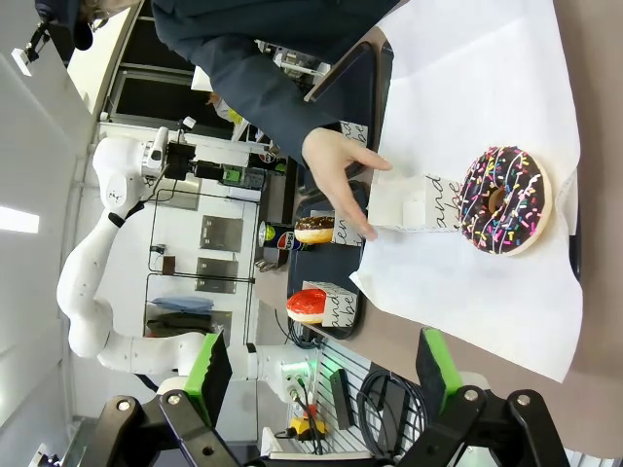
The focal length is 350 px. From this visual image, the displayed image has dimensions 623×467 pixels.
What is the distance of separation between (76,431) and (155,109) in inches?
140.98

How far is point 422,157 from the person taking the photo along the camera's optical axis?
409 mm

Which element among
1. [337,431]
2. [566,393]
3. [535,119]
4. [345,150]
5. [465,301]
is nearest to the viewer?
[566,393]

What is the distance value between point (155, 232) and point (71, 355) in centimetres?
158.1

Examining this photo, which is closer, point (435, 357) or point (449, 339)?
point (435, 357)

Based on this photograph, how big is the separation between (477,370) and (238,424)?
338.9 centimetres

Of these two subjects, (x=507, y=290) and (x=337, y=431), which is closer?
(x=507, y=290)

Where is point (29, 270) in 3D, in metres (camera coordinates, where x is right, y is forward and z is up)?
(-2.284, 2.193, -0.247)

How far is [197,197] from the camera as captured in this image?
3442 millimetres

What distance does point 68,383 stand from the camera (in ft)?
9.128

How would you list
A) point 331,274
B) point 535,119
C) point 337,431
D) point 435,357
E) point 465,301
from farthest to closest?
point 337,431, point 331,274, point 465,301, point 535,119, point 435,357

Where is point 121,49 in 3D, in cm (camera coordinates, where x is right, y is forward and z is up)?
(-207.3, 303.4, 207.8)

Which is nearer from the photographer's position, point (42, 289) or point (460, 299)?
point (460, 299)

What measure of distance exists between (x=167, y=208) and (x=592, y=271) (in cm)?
355.6

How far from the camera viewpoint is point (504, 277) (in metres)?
0.286

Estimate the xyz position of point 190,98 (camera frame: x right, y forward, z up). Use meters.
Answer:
(-1.323, 3.464, 1.538)

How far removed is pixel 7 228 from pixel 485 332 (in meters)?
2.795

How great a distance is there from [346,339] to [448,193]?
0.309 m

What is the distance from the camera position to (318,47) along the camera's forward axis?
0.698 meters

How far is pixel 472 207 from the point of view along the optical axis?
0.958ft

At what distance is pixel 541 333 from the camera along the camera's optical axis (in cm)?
24.1

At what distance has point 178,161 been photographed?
2.438 ft

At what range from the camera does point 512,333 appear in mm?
270
